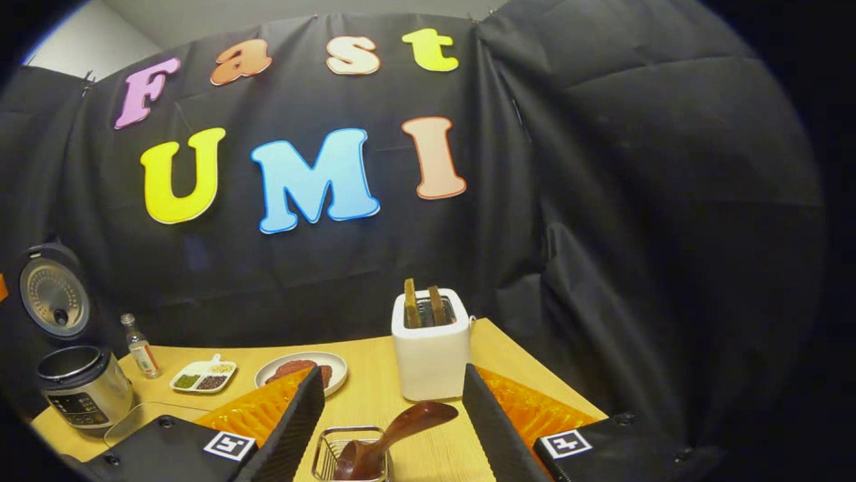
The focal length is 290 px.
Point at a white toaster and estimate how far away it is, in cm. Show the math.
Pixel: (432, 350)
Endpoints: (394, 347), (469, 341)
Span in pixels = √((469 - 394)² + (347 - 341)²) = 75 px
Actual span ≈ 11.5 cm
Distance from the camera = focal length · actual span / span in pixels = 290 · 11.5 / 75 = 44.5 cm
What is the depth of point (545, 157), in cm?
82.2
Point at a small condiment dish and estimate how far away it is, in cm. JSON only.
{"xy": [202, 375], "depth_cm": 52.6}
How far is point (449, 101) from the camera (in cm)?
91.2
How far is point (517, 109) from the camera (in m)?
0.890
